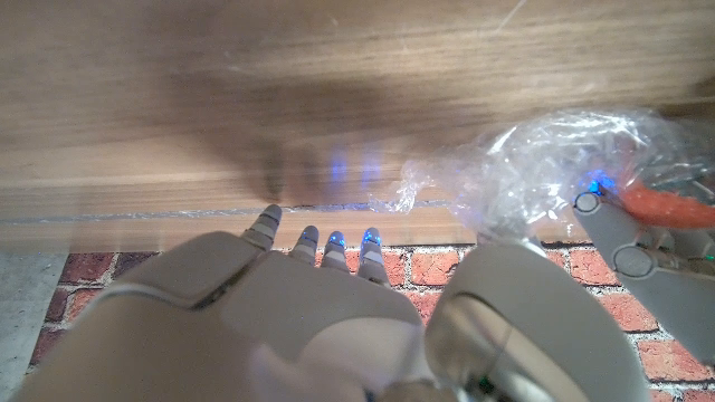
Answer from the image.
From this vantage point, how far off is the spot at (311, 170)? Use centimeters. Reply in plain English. The camera is 14.4 cm from the spot at (311, 170).
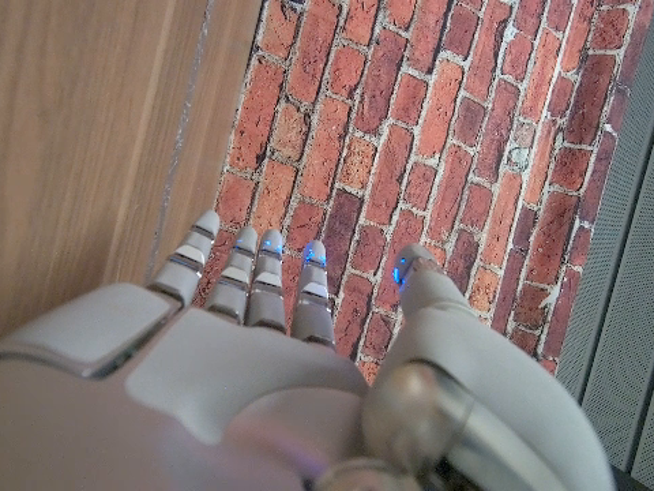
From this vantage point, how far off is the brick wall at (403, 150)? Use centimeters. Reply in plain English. The camera is 61.7 cm from the brick wall at (403, 150).
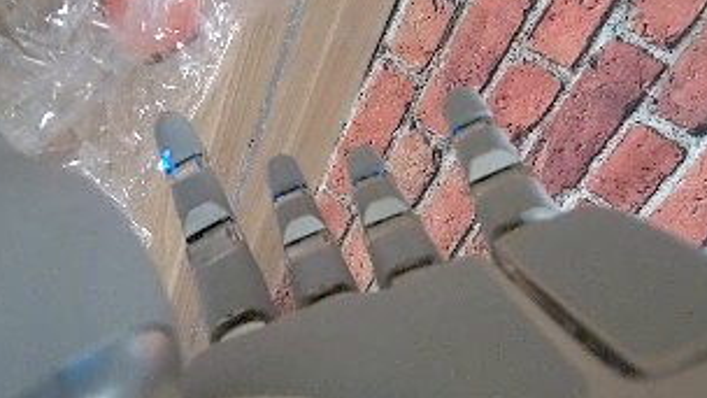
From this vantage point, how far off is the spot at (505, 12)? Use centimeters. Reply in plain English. The camera is 60.1 cm from the spot at (505, 12).
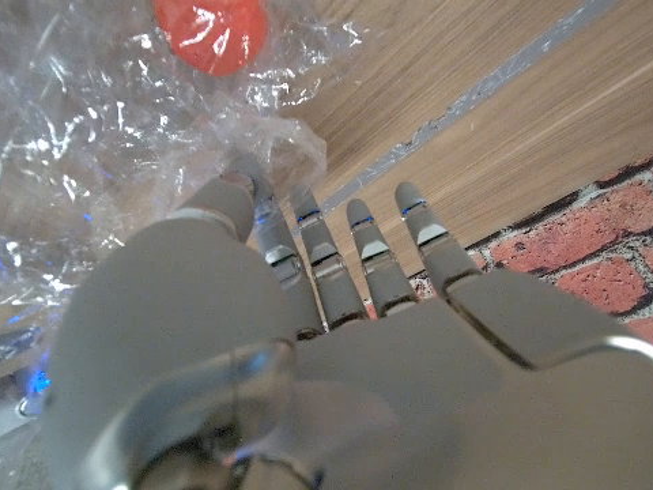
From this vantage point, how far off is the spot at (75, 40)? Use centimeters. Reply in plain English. The camera is 13.2 cm from the spot at (75, 40).
